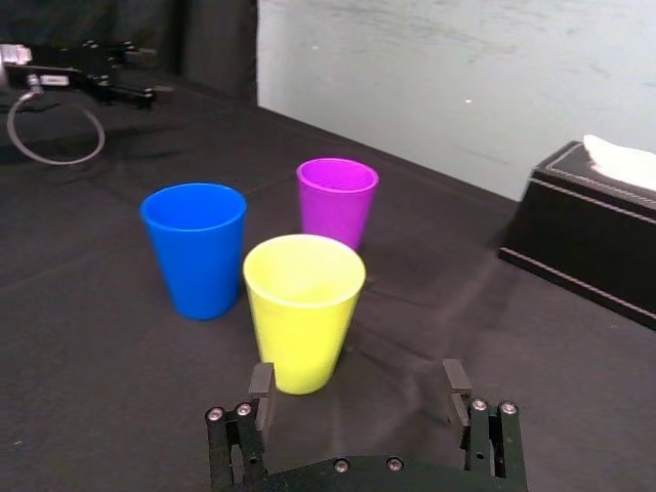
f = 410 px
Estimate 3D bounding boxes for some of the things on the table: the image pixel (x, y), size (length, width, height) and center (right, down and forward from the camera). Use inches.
1. yellow cup: [303, 290], [2.4, 2.4, 3.3], [-0.6, 1.8, 9.4] in

